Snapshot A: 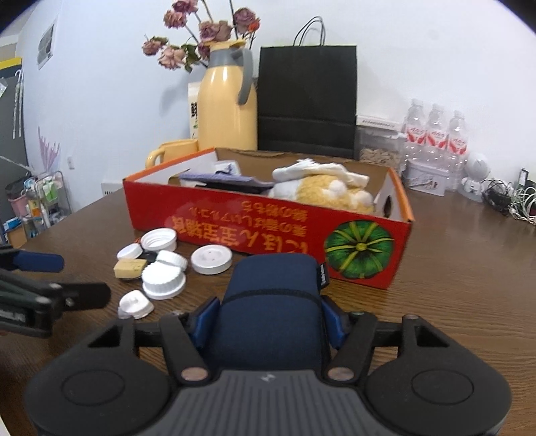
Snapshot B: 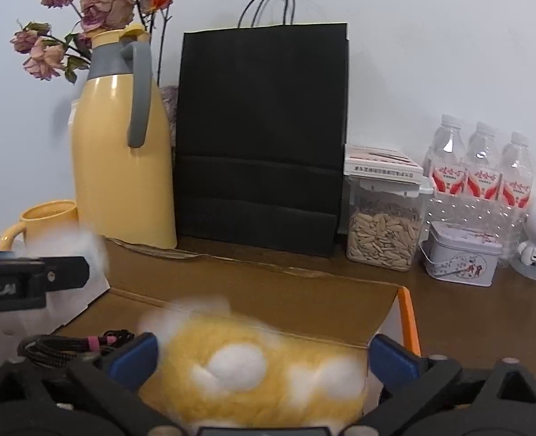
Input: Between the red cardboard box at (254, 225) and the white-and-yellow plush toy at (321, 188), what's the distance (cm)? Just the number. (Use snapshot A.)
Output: 8
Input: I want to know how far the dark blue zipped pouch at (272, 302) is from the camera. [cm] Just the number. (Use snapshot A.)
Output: 12
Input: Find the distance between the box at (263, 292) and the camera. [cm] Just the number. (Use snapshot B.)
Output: 29
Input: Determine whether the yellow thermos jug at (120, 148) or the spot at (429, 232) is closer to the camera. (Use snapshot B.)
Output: yellow thermos jug at (120, 148)
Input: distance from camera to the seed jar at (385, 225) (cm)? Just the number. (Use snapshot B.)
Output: 42
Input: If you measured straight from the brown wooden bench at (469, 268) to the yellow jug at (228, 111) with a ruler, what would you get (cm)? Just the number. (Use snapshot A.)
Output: 51
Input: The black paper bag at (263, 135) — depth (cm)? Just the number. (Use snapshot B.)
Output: 46
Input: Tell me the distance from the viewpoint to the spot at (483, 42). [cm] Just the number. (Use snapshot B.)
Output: 41
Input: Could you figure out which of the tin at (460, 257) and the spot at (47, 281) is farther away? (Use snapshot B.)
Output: tin at (460, 257)
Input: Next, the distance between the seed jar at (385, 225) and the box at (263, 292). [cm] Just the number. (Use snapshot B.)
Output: 21
